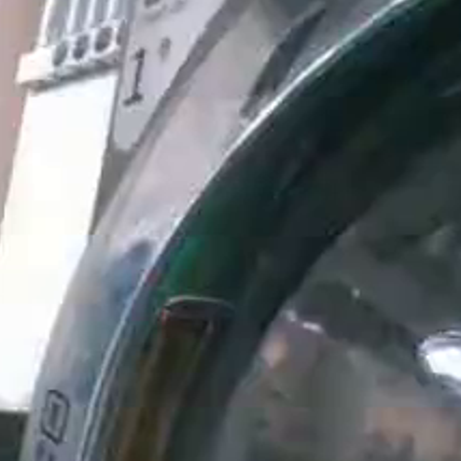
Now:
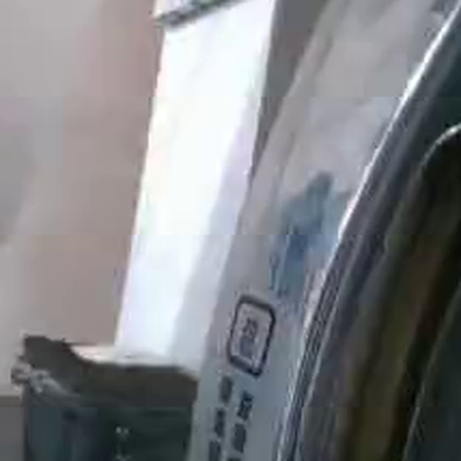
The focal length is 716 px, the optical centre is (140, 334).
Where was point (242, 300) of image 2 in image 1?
[50, 391]
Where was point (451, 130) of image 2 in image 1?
[176, 293]
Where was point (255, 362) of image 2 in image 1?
[57, 434]
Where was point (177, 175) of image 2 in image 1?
[36, 229]
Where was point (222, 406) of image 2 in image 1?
out of view
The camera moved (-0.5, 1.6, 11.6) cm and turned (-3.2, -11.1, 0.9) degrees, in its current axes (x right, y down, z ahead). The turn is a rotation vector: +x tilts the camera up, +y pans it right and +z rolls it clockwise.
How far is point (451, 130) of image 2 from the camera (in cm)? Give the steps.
Match in image 1: (176, 293)
Lens distortion: small
Corrected for the turn = (176, 293) rotated by (3.2, 11.1, -0.9) degrees = (318, 249)
Disparity in x = 318 - 451 = -133 px
Pixels from centre = 318 - 140 = 178 px
Depth = (focal length * move right - pixels from centre * move ahead) / disparity = (716 * (-0.5) - 178 * 11.6) / (-133) = (-358 - 2064.8) / (-133) = -2422.8 / (-133) = 18.2 cm
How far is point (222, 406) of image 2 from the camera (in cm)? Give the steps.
Match in image 1: out of view, so can't triangulate
Estimated depth ≈ 21.2 cm
